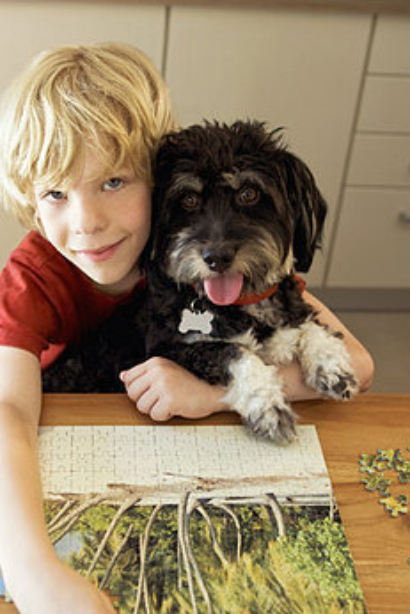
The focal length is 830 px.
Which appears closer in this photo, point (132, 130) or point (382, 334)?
point (132, 130)

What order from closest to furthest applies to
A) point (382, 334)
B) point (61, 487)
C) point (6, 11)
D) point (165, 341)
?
point (61, 487) → point (165, 341) → point (6, 11) → point (382, 334)

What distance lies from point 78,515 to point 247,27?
1.92 m

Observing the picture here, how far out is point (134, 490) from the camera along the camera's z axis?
1.06 meters

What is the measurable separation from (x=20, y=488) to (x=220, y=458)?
0.93ft

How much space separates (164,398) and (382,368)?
1.94m

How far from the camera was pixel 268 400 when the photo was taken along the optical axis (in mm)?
1188

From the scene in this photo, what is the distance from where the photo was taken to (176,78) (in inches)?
104

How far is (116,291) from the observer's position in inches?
57.3

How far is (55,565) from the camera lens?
93 cm

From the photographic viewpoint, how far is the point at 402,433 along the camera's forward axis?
122 centimetres

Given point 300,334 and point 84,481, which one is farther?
point 300,334

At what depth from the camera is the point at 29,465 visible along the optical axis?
41.5 inches

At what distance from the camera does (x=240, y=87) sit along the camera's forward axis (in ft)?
8.77

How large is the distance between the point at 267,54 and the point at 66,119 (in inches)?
63.3

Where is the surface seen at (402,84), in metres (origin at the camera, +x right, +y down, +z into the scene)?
(0.62, -0.71, 2.71)

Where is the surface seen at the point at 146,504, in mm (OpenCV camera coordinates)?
(-74, 250, 1045)

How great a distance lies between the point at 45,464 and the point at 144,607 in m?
0.26

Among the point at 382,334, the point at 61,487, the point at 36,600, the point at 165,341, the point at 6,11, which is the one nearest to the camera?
the point at 36,600

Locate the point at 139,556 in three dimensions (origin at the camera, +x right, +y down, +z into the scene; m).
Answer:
(-0.08, 0.30, 0.98)

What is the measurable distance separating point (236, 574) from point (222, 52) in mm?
1962

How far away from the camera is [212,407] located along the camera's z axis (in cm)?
122

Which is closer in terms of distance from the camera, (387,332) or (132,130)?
(132,130)
